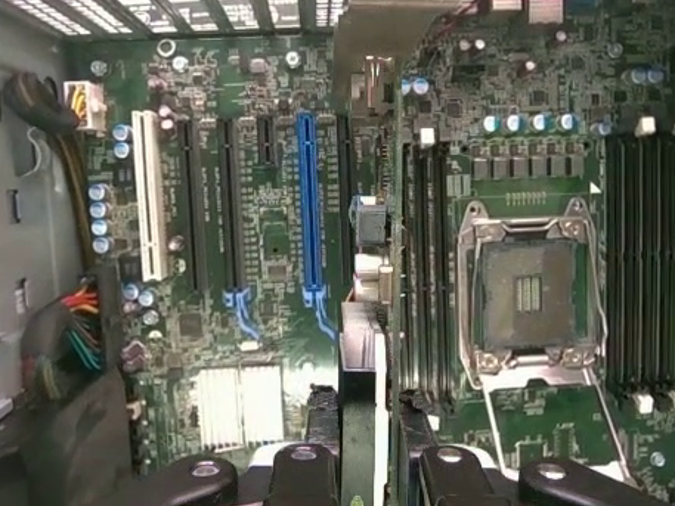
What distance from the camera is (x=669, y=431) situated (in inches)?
13.00

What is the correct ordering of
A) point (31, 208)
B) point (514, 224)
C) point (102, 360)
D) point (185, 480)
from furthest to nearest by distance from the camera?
point (514, 224) → point (102, 360) → point (31, 208) → point (185, 480)

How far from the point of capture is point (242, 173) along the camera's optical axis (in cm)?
30.4

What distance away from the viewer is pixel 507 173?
1.007 feet

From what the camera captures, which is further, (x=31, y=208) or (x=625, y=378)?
(x=625, y=378)

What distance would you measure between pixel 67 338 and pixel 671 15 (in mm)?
345

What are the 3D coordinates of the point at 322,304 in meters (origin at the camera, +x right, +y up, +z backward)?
(-0.008, -0.027, -0.305)

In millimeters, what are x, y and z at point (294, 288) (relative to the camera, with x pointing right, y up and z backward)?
(-23, -19, -312)

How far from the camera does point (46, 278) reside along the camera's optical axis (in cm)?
27.1

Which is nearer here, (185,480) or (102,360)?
(185,480)

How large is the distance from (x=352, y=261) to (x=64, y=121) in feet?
0.499

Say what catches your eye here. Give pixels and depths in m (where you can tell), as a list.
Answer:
- processor socket [526, 297]: 0.316 m
- gpu [364, 310]

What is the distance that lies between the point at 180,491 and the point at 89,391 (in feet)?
0.606

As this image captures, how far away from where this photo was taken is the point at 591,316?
12.54 inches

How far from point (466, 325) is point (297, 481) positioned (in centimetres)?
23.3

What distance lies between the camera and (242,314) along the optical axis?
30.1cm

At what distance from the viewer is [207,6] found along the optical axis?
249mm

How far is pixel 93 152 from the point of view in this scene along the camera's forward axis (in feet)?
0.980
